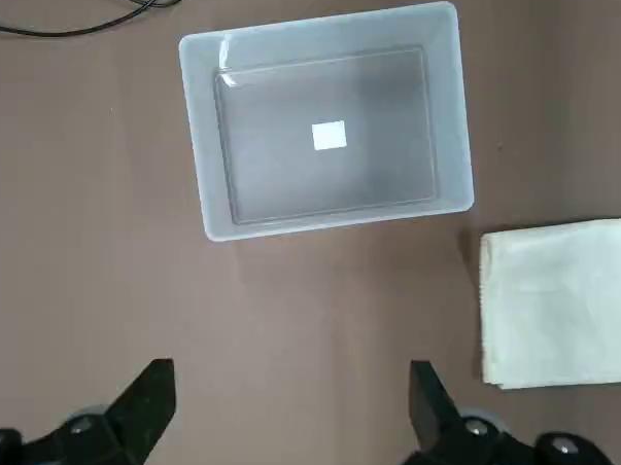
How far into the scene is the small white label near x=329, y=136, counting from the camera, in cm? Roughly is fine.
About 57 centimetres.
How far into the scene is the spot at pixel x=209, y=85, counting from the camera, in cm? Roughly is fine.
About 55 centimetres.
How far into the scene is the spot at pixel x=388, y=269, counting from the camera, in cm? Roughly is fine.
About 58 centimetres.
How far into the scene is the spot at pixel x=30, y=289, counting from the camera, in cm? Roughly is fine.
About 59 centimetres.
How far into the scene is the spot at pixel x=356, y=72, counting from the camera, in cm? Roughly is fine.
About 56 centimetres.
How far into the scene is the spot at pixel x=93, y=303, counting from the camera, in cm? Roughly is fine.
About 59 centimetres.
